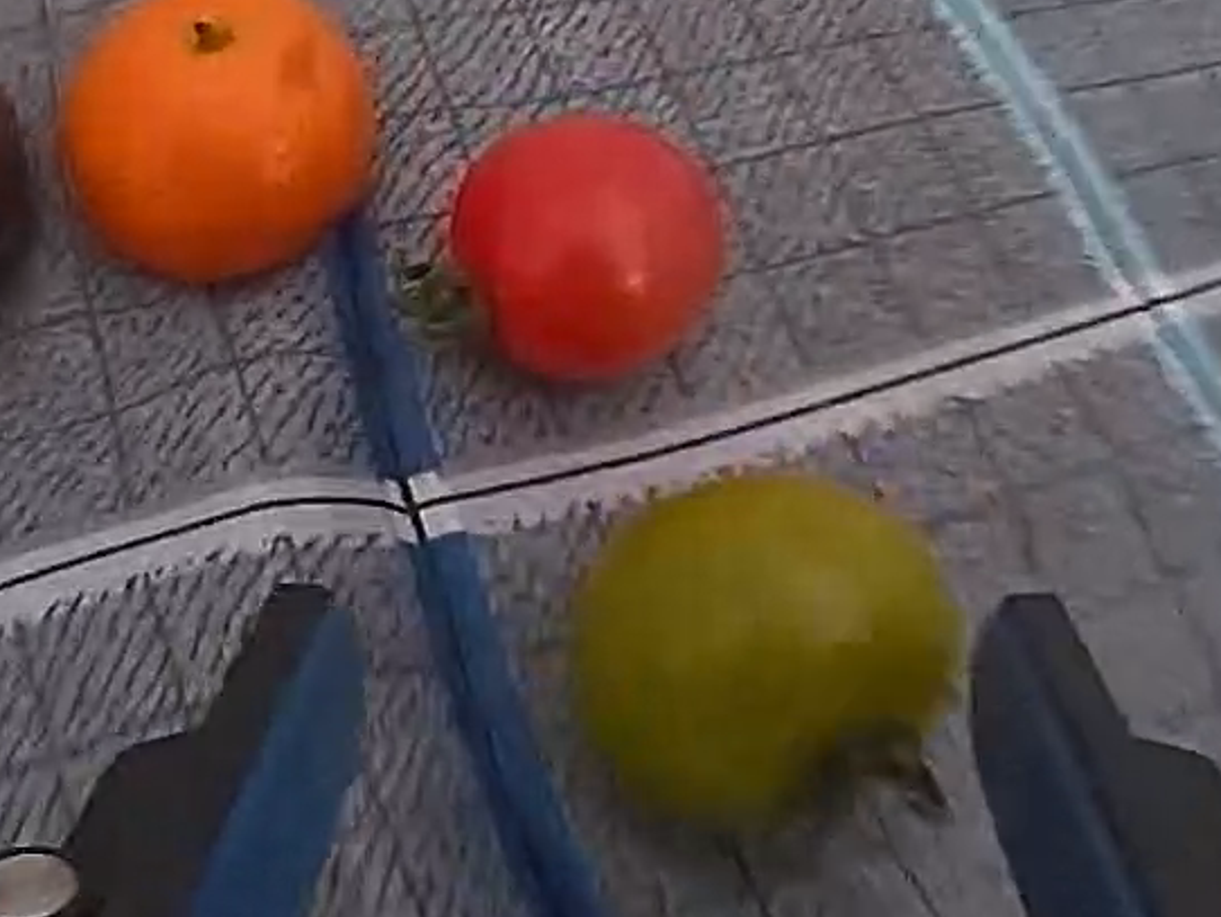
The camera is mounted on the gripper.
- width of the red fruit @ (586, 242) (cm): 3.1
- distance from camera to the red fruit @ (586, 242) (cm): 15.2
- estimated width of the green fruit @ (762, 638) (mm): 37
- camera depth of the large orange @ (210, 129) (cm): 15.4
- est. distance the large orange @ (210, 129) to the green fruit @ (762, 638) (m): 0.085
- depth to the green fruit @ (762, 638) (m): 0.120
